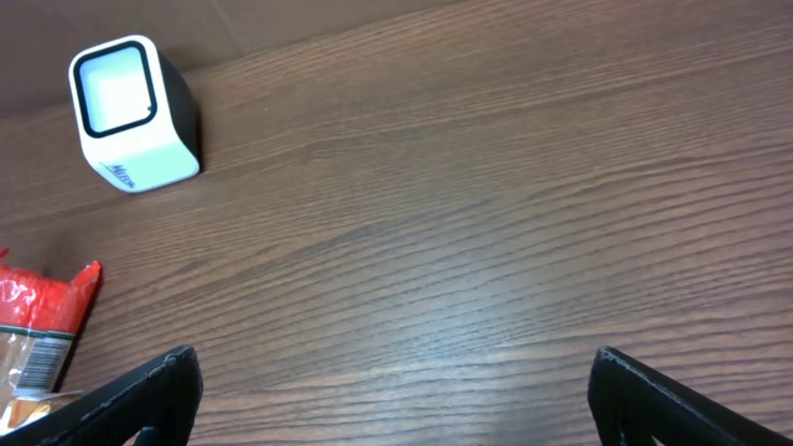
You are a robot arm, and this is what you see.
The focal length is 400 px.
The side of the gripper that the red-wrapped spaghetti packet is on is the left.
The camera depth at the red-wrapped spaghetti packet is 0.33 m.
